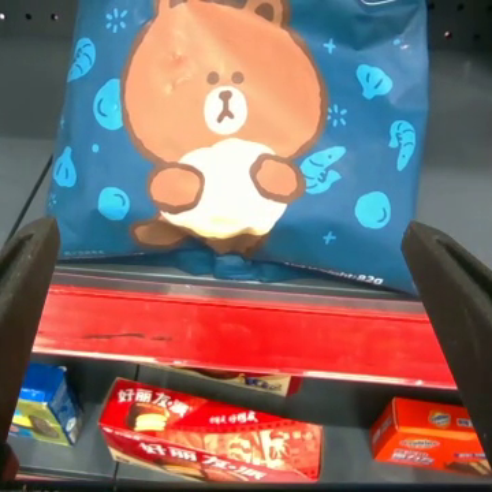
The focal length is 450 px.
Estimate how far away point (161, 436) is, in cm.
49.0
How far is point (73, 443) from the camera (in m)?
0.579
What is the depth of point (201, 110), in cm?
18.7
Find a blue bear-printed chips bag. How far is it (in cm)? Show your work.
Pixel: (242, 123)
Edges: (61, 120), (419, 146)
Span in the image = √((419 - 61)² + (146 - 120)²) = 359 px
Physical span ≈ 16.4 cm
Depth = focal length · physical span / span in the image = 450 · 16.4 / 359 = 20.6 cm
